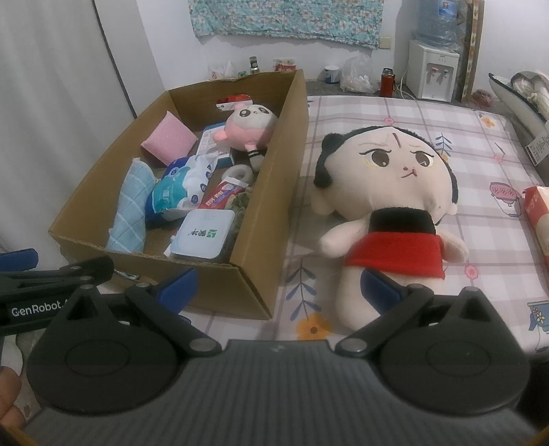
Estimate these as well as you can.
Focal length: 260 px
Question: Identify whichever of the surface at (x=264, y=283) and the surface at (x=366, y=31) lies farther from the camera.
Answer: Farther: the surface at (x=366, y=31)

Question: Please determine whether the surface at (x=374, y=106) is closer to the camera than the surface at (x=150, y=184).
Answer: No

Question: What's the distance to the surface at (x=189, y=106) from the camera position?
Answer: It's about 47.9cm away.

Question: The surface at (x=272, y=15) is it farther from camera than the surface at (x=220, y=50)?
Answer: No

Question: Distance between the surface at (x=264, y=283) and the surface at (x=189, y=106) please
Answer: About 42.4cm.

